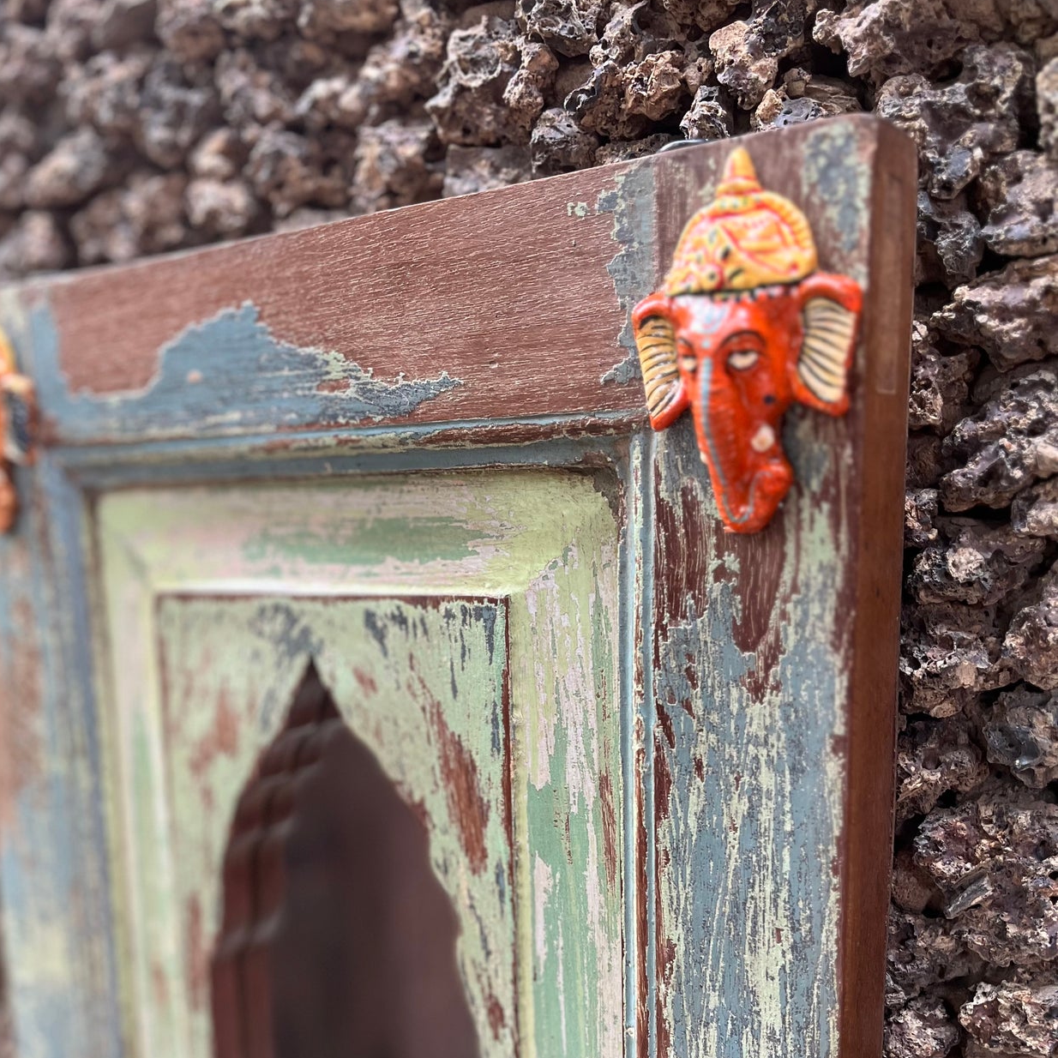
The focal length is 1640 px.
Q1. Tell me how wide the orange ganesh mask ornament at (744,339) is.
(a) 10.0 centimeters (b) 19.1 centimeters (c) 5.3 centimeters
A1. (c)

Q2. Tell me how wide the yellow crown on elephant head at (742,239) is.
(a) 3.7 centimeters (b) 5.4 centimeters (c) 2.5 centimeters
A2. (a)

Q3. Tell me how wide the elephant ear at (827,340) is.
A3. 1.3 centimeters

